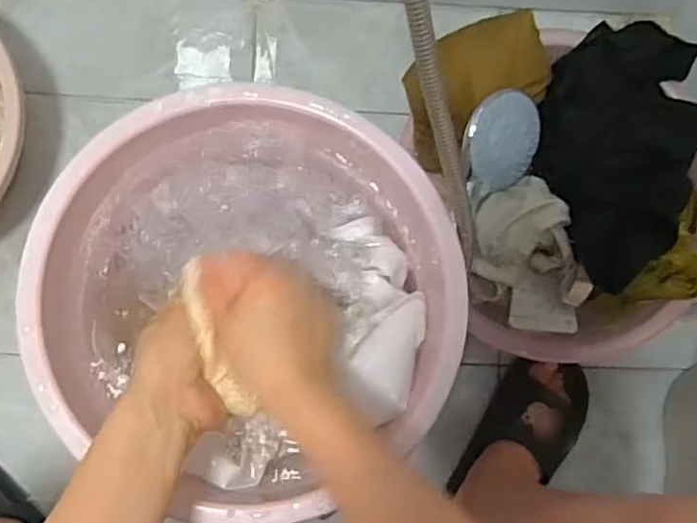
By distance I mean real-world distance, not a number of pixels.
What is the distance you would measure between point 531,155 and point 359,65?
26.2cm

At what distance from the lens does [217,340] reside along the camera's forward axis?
431 millimetres

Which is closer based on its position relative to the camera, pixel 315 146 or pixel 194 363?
pixel 194 363

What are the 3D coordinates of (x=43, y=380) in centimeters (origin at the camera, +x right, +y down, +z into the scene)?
(-21.2, 8.4, 46.9)

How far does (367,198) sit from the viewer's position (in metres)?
0.552

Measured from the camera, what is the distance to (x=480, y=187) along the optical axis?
67.3cm

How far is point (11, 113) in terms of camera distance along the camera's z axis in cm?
69.3

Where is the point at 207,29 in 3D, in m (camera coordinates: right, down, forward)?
(-0.168, -0.278, 0.830)

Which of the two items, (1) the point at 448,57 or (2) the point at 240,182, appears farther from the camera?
(1) the point at 448,57

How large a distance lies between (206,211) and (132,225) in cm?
5.9

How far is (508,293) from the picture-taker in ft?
2.243

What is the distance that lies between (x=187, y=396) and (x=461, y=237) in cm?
22.9

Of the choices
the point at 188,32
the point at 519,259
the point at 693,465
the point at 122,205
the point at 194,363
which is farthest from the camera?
the point at 188,32

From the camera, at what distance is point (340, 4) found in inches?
32.19

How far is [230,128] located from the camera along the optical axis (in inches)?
21.20

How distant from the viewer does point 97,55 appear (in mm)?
803

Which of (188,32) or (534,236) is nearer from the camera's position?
(534,236)

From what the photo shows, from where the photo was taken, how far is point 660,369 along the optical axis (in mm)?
803

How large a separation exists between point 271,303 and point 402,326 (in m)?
0.142

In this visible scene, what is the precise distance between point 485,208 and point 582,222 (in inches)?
3.76

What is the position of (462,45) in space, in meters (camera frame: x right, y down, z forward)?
(0.113, -0.208, 0.665)

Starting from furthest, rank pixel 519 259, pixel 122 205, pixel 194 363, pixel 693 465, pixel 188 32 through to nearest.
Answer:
pixel 188 32 > pixel 693 465 > pixel 519 259 > pixel 122 205 > pixel 194 363

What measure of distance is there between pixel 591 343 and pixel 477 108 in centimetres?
27.0
